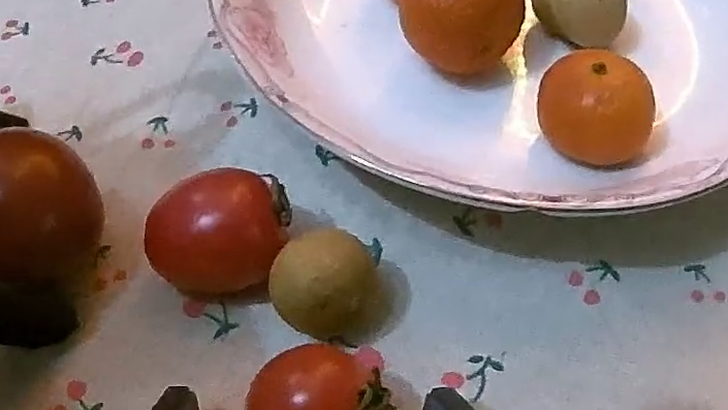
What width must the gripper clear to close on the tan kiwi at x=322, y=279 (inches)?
0.9
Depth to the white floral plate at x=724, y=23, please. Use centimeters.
21.0
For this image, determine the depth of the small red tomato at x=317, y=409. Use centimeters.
13.6
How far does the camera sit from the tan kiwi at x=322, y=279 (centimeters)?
16.6
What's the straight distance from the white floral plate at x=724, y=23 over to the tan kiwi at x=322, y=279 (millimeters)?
154
